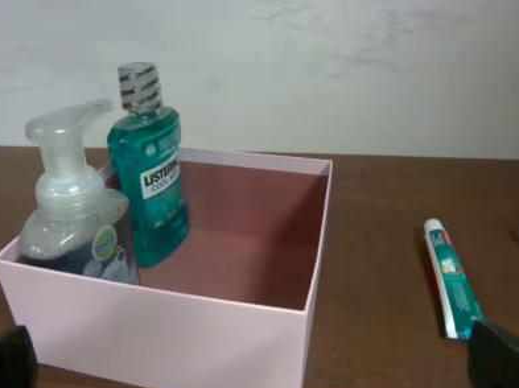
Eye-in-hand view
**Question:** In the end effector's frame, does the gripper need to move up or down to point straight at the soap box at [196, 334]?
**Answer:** Down.

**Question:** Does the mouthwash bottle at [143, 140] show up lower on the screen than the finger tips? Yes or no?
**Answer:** No.

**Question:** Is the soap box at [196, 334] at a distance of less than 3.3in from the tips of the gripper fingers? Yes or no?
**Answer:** No.

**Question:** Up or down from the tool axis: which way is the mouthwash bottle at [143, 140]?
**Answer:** Down.

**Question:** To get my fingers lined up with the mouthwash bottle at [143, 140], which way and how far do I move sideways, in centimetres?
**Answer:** 7.8cm to the left.

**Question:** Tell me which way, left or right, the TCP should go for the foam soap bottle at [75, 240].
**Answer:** Left.

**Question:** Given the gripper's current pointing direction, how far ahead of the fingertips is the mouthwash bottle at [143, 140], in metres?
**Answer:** 0.250m.

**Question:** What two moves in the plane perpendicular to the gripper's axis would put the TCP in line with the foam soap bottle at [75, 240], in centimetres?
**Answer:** 10.3cm to the left and 6.6cm down.

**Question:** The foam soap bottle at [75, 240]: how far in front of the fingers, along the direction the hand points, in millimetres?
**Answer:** 155mm.

